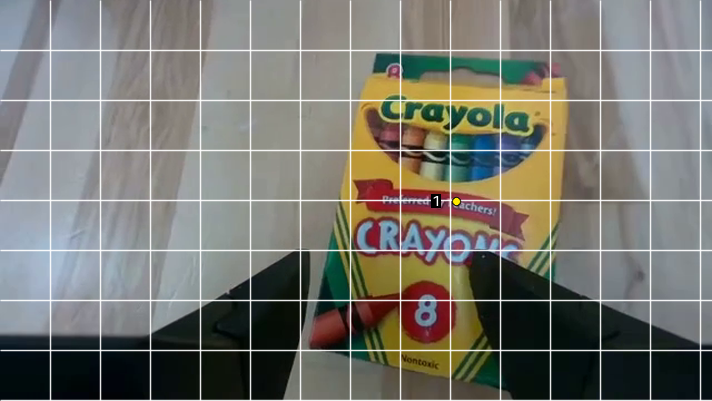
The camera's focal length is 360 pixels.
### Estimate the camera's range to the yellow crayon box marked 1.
approximately 114 mm

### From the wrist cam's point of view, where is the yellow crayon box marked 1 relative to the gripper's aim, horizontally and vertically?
right 21 mm / up 16 mm

